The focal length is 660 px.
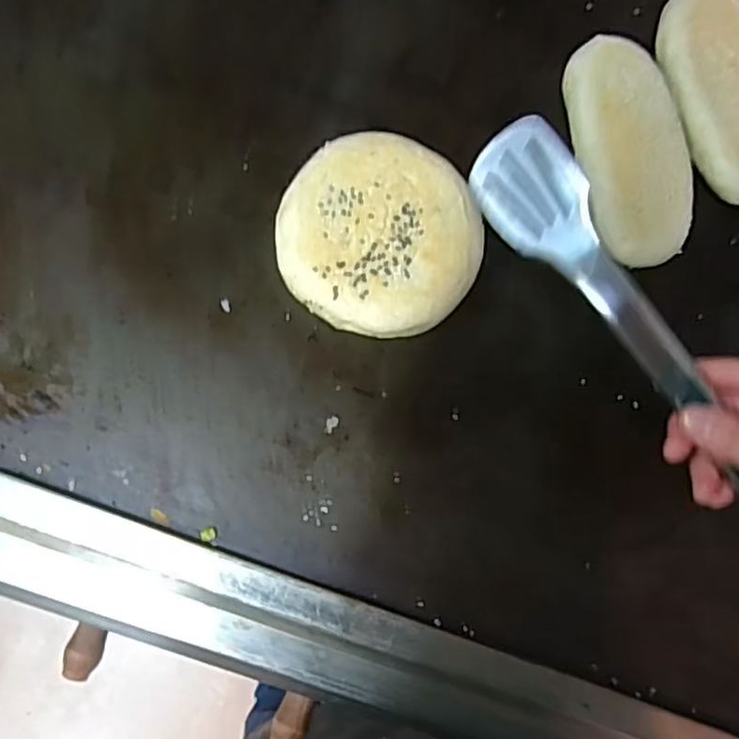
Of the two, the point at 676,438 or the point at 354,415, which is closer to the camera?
the point at 676,438

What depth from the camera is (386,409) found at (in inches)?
16.08

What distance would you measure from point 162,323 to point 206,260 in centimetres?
4.7

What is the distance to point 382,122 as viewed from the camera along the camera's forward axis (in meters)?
0.434

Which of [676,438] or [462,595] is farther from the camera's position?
[462,595]

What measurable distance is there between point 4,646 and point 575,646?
3.945 ft

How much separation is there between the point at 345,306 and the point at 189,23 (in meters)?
0.205

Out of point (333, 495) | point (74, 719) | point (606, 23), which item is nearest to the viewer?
point (333, 495)

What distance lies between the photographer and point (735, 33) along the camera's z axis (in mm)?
475

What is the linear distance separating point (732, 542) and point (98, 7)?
519 millimetres

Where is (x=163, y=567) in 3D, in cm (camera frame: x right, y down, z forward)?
(-11.9, 11.5, 36.7)

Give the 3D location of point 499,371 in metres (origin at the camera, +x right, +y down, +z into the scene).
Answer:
(0.082, 0.004, 0.427)

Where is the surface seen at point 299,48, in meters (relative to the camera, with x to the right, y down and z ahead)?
(-0.046, -0.200, 0.435)

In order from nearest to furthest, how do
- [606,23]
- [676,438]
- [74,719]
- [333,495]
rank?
[676,438], [333,495], [606,23], [74,719]

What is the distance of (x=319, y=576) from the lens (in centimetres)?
38.2

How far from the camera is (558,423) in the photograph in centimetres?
42.8

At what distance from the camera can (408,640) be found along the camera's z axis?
38.1 centimetres

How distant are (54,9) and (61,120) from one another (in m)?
0.070

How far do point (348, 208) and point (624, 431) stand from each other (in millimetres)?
228

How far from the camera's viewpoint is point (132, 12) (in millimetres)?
418

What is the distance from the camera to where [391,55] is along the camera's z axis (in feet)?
1.468

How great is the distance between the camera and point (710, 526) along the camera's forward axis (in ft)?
1.409

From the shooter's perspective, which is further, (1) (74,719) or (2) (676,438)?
(1) (74,719)
